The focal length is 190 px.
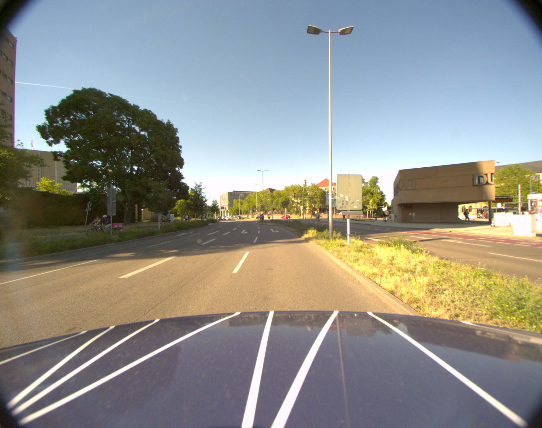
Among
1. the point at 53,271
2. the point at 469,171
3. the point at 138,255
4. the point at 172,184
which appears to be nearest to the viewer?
the point at 53,271

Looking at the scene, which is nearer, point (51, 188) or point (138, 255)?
point (138, 255)

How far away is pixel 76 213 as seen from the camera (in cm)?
2795

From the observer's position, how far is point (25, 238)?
13.6 m

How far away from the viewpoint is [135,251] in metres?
10.2

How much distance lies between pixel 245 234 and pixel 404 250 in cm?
1246

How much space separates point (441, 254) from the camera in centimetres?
785

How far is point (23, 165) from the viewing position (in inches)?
314

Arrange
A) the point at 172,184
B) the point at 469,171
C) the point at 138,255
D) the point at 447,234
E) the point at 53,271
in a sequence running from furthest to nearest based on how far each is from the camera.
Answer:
the point at 172,184 → the point at 469,171 → the point at 447,234 → the point at 138,255 → the point at 53,271

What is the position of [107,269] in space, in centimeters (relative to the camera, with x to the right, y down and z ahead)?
(-578, 187, 667)

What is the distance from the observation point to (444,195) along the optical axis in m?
24.2

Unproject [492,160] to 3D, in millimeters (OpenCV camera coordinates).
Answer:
(25622, -6494, 22120)

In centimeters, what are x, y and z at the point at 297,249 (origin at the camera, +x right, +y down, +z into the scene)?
(122, 159, 899)

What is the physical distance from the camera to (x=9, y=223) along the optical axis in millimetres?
21041

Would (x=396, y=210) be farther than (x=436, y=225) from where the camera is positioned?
Yes

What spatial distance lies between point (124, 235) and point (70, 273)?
9.52 m

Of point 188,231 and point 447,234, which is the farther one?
point 188,231

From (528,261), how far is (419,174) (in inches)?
916

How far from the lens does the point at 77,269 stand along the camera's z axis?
6.80m

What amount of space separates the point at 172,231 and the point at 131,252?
1141cm

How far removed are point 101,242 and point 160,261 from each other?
7306 millimetres

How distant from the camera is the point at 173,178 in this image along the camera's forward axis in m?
28.6

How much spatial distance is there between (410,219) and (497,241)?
800 inches
